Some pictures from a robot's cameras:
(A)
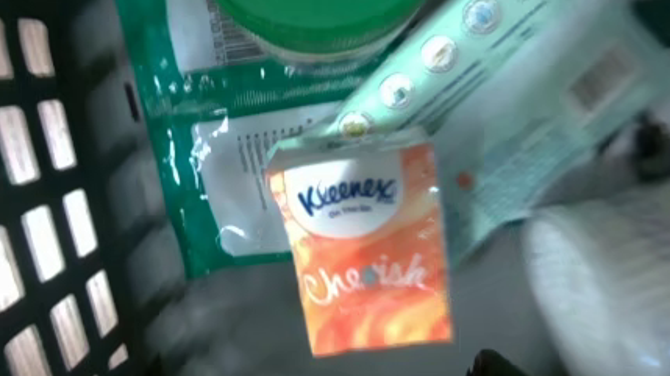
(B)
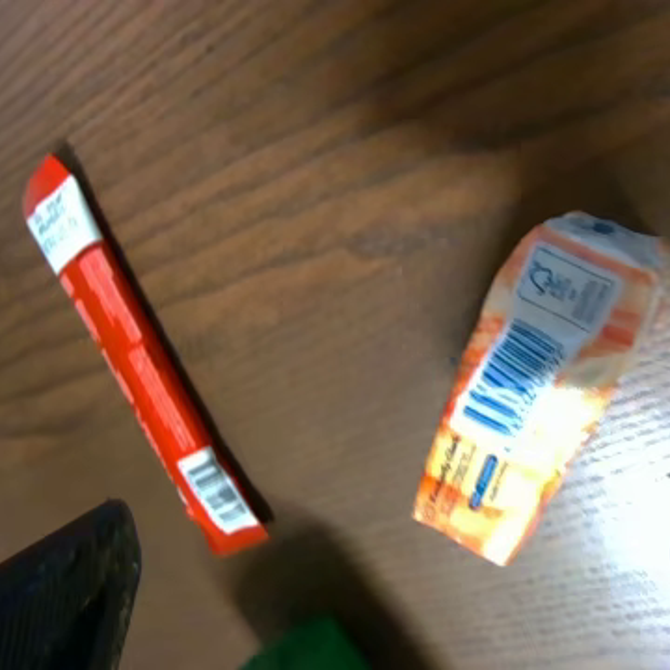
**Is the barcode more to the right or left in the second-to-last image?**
Right

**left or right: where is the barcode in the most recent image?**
Right

